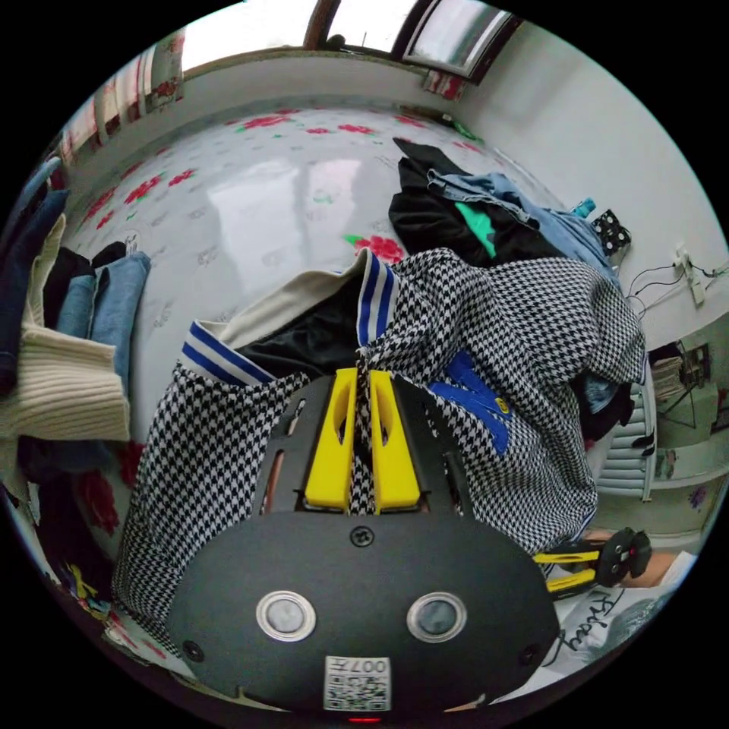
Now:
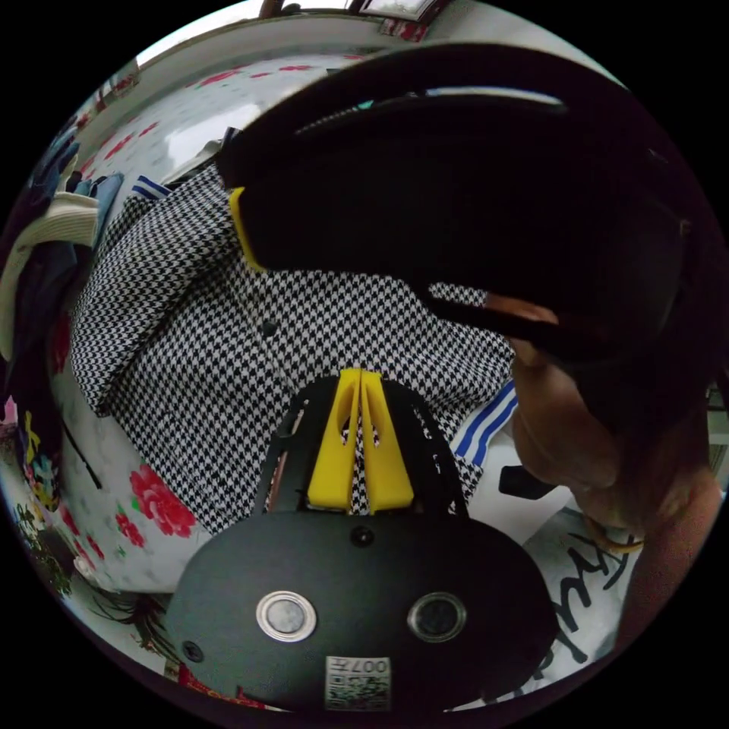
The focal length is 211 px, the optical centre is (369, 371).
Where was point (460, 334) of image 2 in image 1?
[554, 504]
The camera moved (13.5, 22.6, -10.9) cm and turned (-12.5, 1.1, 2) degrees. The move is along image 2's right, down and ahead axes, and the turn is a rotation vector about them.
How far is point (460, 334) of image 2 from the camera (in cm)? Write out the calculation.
Match in image 1: (554, 504)
Lens distortion: too large to triangulate
Depth ≈ 38.2 cm
